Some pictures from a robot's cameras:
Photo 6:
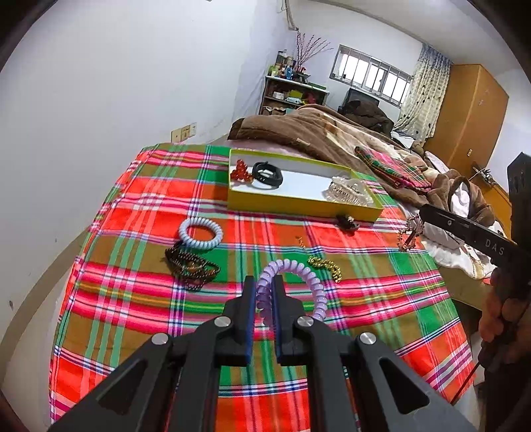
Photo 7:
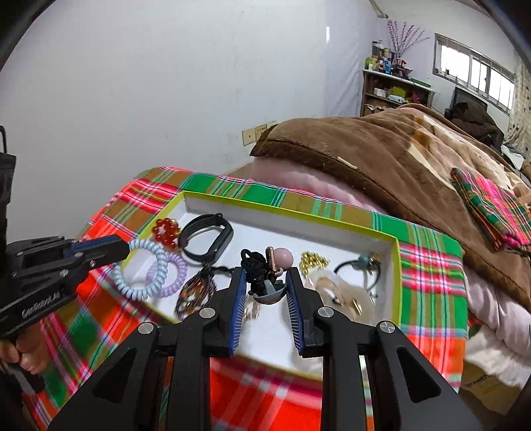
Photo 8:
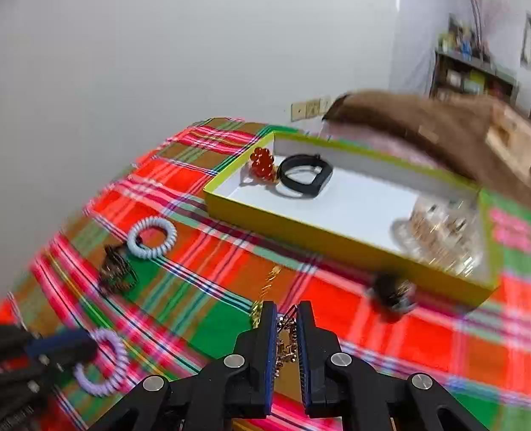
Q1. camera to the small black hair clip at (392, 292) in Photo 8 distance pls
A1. 0.169 m.

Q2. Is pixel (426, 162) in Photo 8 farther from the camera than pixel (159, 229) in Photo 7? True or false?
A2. True.

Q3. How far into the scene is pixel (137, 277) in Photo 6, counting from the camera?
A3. 0.179 m.

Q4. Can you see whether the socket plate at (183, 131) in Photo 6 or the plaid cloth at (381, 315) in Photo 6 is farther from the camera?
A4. The socket plate.

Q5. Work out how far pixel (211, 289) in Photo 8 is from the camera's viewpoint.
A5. 0.199 m.

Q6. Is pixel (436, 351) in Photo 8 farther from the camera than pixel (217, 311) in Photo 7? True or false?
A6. True.

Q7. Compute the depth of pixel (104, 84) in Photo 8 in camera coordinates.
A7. 0.628 m.

